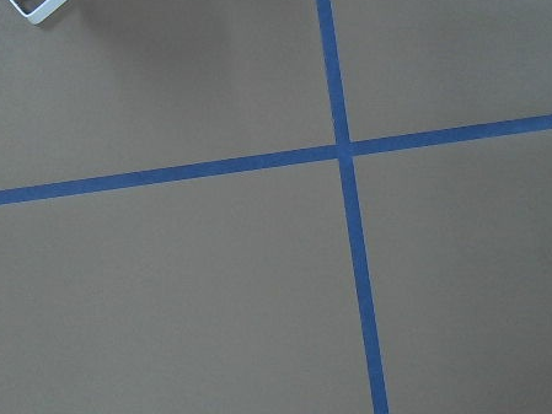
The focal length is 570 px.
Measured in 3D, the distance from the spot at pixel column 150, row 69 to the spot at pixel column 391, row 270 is 0.221 metres.
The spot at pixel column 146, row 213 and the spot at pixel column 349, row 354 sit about 0.172 metres from each other.
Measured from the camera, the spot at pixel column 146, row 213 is 0.400 metres away.
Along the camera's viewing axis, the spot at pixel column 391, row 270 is 0.396 metres out.
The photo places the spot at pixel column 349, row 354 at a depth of 0.392 metres.
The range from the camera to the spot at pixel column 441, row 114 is 0.401 metres.
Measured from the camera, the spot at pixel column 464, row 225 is 0.397 metres away.
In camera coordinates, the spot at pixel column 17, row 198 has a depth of 0.402 metres.
